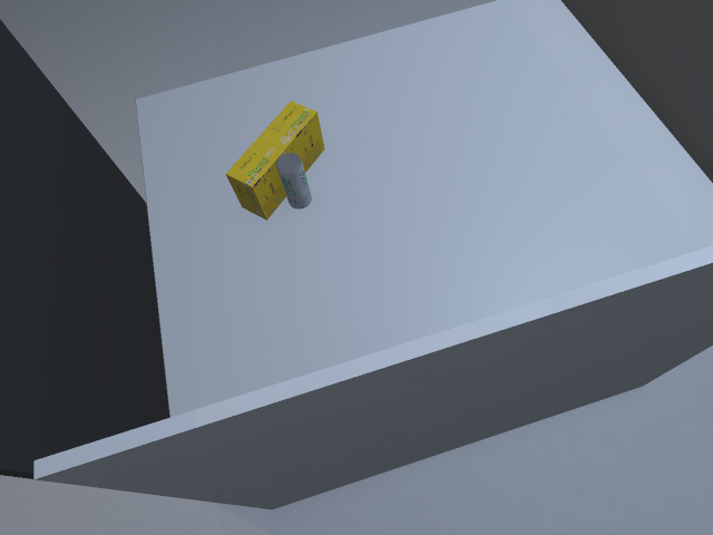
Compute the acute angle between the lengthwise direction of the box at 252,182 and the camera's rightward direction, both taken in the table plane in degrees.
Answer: 58
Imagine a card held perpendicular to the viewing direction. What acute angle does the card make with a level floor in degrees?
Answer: 28
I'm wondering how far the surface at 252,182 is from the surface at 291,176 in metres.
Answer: 0.08
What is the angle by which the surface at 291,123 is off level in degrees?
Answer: 0
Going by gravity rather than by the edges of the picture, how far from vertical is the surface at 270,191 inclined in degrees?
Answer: 0
